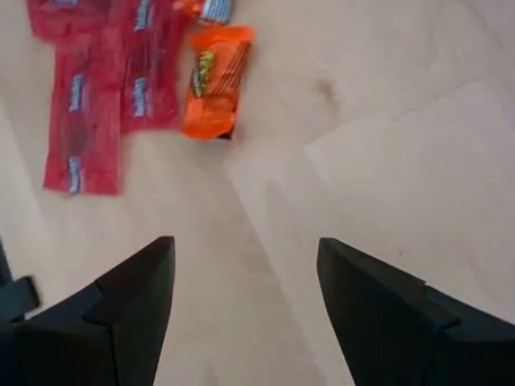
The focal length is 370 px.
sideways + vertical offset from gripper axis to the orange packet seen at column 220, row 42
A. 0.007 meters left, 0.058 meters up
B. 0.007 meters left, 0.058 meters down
A
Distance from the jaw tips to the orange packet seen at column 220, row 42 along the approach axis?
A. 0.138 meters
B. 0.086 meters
A
